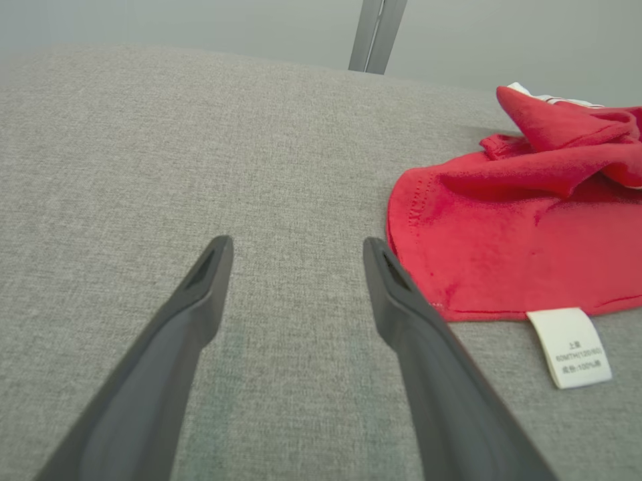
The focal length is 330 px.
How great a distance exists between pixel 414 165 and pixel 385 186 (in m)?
0.034

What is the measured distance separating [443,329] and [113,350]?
113 mm

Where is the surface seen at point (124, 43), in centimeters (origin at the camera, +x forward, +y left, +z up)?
(30.1, 20.1, 20.3)

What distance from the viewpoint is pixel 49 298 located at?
0.120 m

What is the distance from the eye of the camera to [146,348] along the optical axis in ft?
0.207

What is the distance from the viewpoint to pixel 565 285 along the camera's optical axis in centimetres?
16.7

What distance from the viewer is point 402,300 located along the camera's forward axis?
3.18 inches

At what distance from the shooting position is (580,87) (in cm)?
66.9

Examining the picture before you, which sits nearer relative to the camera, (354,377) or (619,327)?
(354,377)

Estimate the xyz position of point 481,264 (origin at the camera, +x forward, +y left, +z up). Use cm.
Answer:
(16.5, -7.7, -1.1)

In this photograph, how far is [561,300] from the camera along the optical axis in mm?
160

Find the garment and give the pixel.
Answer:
[535, 240]

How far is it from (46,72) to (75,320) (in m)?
0.252

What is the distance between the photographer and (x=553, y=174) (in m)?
0.183

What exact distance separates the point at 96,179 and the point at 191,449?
0.145m

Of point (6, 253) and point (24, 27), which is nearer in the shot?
point (6, 253)

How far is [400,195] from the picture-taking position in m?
0.179

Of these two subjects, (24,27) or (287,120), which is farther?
(24,27)
